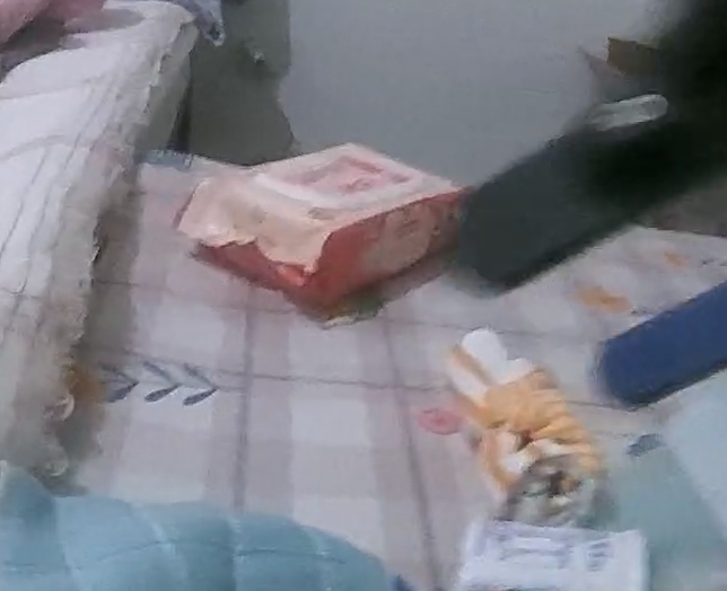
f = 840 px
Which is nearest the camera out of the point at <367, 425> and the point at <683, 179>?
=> The point at <683, 179>.
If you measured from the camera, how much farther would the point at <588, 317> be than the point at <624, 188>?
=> Approx. 16.8 in.
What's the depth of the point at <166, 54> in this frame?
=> Approx. 41.5 in.
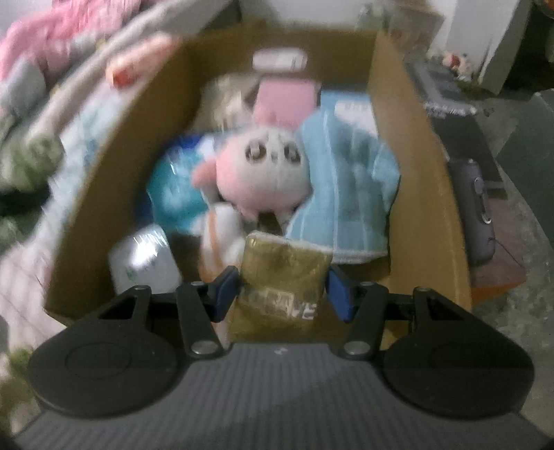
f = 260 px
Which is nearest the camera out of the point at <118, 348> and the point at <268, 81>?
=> The point at <118, 348>.
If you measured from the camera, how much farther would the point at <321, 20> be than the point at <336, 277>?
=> Approx. 54.1 in.
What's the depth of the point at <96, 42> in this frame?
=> Approx. 23.1 in.
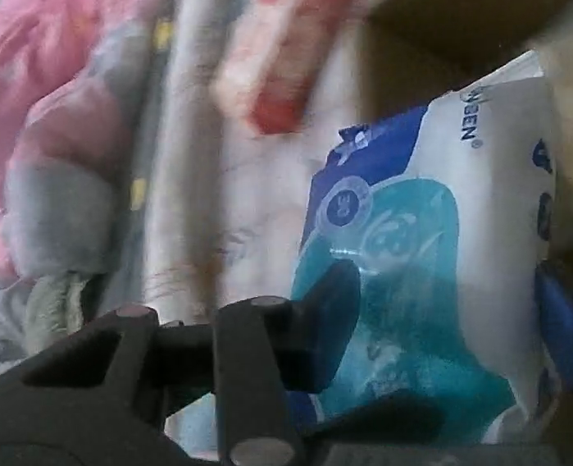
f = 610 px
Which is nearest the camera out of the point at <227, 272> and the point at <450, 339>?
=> The point at <450, 339>.
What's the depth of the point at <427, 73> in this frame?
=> Approx. 12.3 in.
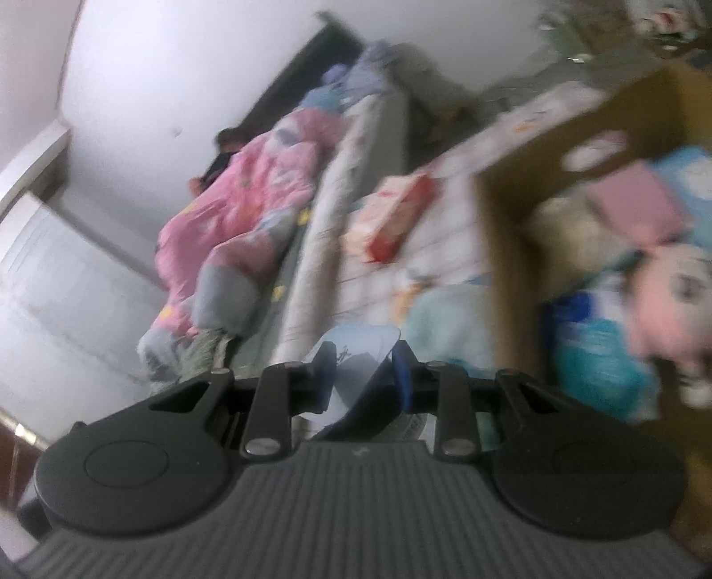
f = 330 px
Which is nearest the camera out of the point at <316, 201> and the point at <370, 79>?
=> The point at <316, 201>.
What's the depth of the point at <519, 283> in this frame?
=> Approx. 10.9 in.
